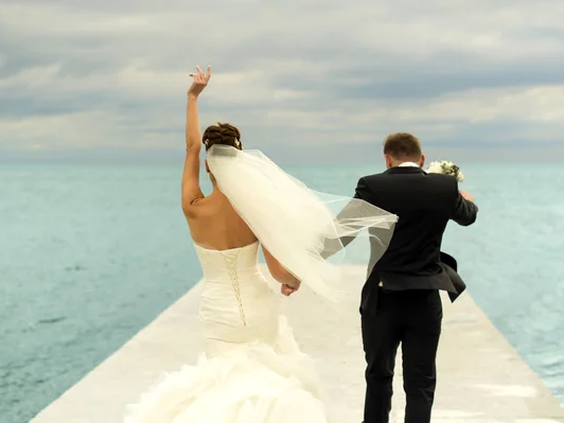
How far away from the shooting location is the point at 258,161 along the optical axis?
4.58 meters

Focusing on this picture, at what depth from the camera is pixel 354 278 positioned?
13.4 meters

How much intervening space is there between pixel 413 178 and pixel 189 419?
1789 millimetres

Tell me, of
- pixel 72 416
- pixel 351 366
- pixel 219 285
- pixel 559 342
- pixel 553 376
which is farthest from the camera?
pixel 559 342

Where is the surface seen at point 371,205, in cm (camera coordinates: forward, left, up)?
(491, -49, 3)

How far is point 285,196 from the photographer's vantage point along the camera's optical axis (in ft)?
15.1

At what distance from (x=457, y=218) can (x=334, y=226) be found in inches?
28.2

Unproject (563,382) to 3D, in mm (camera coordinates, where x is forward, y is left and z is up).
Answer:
(8888, -2794, -1695)

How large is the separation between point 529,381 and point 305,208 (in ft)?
11.5

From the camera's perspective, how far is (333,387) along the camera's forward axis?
719 centimetres

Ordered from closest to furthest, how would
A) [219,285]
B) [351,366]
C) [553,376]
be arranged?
[219,285]
[351,366]
[553,376]

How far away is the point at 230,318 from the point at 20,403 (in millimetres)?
5850

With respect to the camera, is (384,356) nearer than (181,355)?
Yes

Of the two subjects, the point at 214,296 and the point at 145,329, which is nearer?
the point at 214,296

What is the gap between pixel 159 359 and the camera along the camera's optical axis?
8.30 metres

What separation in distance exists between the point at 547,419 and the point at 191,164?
133 inches

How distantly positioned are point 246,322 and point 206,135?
3.09 feet

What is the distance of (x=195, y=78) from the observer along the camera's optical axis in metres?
4.54

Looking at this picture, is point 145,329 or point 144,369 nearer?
point 144,369

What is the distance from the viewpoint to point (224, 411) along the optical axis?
4118 mm

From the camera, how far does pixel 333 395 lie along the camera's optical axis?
6.93m

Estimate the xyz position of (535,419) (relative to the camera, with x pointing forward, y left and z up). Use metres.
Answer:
(6.25, -1.77, -1.45)

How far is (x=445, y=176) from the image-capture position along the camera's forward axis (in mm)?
5002
